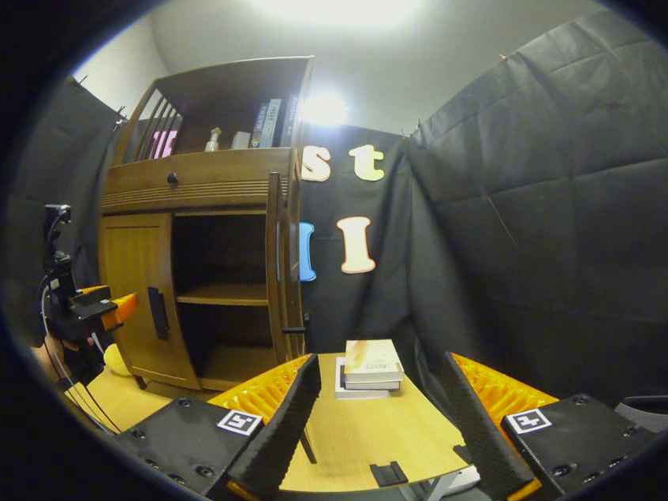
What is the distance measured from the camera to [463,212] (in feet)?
2.703

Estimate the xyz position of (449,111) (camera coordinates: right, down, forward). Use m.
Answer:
(0.491, -0.724, 0.900)

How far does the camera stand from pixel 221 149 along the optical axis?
2.643 feet

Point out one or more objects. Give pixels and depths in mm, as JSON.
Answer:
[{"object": "bench", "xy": [363, 434], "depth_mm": 474}]

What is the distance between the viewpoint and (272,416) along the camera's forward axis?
0.260ft

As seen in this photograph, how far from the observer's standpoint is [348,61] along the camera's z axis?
3.985 feet

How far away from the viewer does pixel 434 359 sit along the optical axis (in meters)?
0.985

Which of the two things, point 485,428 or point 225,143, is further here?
point 225,143

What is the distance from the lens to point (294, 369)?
127 mm

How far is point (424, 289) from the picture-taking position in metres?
1.091

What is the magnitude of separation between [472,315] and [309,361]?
875 mm

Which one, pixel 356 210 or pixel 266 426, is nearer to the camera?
pixel 266 426

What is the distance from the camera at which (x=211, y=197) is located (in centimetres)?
50.8

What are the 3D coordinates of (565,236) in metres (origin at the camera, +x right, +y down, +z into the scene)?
(0.505, -0.037, 0.387)

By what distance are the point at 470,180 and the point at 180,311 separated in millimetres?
1003

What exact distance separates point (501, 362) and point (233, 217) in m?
0.897

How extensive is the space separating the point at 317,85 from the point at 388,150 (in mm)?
694

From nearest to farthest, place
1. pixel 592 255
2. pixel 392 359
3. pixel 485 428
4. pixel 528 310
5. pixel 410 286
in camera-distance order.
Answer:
1. pixel 485 428
2. pixel 592 255
3. pixel 528 310
4. pixel 392 359
5. pixel 410 286
